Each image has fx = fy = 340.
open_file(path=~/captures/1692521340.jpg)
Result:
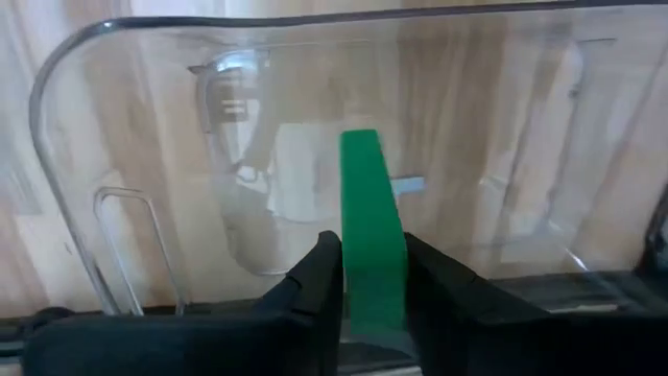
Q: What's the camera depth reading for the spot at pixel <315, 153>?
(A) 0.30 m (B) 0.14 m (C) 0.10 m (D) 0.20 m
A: (D)
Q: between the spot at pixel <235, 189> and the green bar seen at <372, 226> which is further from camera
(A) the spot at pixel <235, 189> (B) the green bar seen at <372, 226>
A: (A)
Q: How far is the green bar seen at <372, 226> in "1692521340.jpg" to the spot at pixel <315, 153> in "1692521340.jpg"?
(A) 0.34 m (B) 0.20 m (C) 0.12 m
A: (C)
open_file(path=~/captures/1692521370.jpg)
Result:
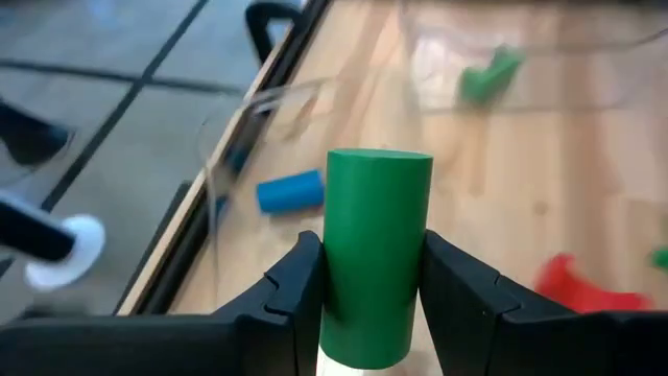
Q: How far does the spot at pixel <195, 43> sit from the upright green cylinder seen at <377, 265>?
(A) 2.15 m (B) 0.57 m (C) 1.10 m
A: (A)
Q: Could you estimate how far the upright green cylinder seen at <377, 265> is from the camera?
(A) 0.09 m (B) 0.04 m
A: (A)
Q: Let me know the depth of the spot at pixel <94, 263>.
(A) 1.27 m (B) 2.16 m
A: (A)
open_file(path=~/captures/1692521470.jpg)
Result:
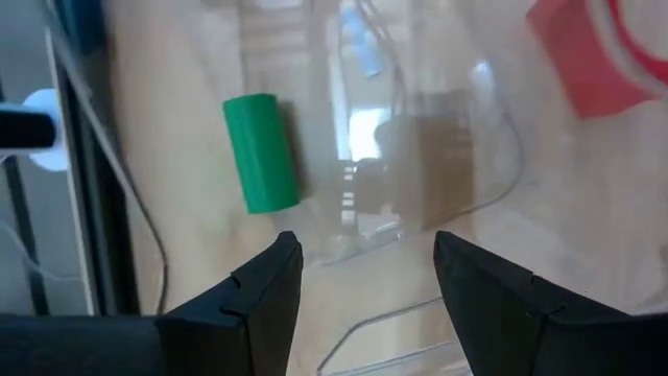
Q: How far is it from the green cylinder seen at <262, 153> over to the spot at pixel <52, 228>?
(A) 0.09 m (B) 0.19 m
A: (B)
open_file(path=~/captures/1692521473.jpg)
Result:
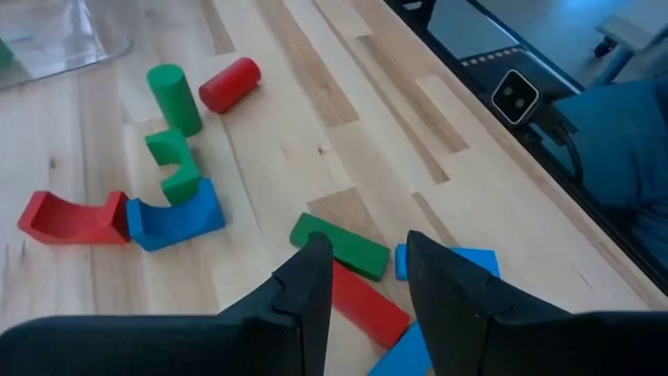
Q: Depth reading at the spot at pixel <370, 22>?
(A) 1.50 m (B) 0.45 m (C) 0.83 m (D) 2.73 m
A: (B)
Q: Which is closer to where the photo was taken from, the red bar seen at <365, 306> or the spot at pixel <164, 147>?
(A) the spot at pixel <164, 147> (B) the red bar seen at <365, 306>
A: (B)
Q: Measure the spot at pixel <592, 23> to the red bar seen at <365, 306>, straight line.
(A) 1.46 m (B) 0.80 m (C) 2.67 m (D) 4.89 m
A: (C)
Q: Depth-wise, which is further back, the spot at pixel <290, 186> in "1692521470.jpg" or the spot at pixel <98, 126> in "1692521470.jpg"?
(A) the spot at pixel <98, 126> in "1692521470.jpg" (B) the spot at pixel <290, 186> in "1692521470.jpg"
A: (A)
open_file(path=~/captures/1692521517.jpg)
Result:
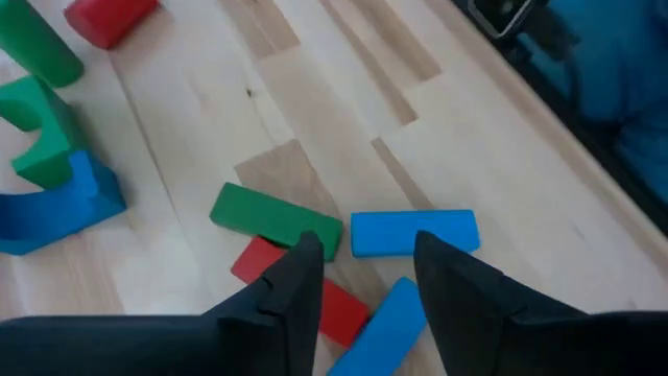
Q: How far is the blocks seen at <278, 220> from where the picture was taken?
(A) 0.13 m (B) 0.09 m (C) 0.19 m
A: (C)
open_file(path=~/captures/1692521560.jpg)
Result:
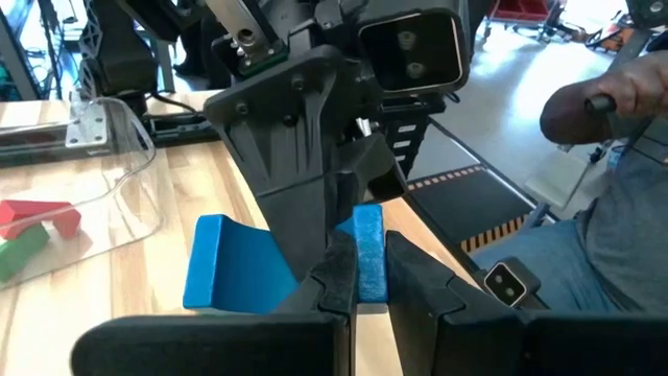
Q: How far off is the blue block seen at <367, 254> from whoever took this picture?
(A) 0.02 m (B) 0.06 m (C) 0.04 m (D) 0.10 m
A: (D)
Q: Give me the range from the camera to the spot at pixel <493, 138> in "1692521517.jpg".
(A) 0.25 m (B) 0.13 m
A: (A)
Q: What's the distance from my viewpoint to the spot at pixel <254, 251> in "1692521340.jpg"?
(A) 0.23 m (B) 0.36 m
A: (A)
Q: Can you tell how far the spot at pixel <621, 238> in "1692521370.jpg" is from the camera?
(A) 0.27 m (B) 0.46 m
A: (A)
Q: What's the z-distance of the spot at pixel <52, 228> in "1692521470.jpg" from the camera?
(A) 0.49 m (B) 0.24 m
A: (B)
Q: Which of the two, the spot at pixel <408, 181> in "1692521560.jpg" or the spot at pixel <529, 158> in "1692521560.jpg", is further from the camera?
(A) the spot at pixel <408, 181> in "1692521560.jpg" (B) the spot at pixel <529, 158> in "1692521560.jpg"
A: (B)
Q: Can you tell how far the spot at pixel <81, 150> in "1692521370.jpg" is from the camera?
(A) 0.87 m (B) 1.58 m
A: (B)
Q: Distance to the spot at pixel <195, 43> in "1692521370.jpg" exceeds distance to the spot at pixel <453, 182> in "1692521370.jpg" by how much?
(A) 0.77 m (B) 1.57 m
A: (B)
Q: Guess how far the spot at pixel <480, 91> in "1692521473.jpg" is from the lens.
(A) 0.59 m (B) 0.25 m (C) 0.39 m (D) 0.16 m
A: (C)
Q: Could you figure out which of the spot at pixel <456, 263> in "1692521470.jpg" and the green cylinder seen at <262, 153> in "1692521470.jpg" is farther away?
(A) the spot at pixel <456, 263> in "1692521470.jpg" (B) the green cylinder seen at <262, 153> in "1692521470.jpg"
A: (B)
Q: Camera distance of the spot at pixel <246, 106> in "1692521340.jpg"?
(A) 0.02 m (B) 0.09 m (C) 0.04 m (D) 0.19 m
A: (D)
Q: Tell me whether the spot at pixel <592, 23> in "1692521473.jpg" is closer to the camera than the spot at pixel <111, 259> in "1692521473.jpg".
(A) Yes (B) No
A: (B)
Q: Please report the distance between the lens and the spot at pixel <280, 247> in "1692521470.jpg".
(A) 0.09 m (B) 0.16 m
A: (A)
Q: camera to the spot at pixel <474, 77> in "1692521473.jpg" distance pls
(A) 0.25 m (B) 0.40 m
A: (B)
